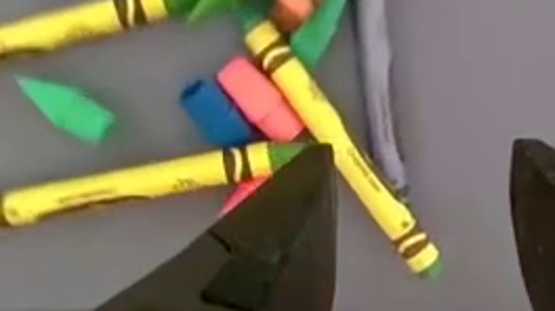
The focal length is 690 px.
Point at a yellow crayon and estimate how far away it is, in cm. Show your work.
Location: (265, 40)
Endpoints: (254, 26), (433, 275)
Size in pixels = sqrt((433 - 254)**2 + (275 - 26)**2) = 307 px
Physical size ~ 8.2 cm
Depth = focal length * physical size / size in pixels = 690 * 8.2 / 307 = 18.4 cm
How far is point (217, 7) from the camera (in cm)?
16.7
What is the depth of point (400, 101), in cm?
19.2
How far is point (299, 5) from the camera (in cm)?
16.6
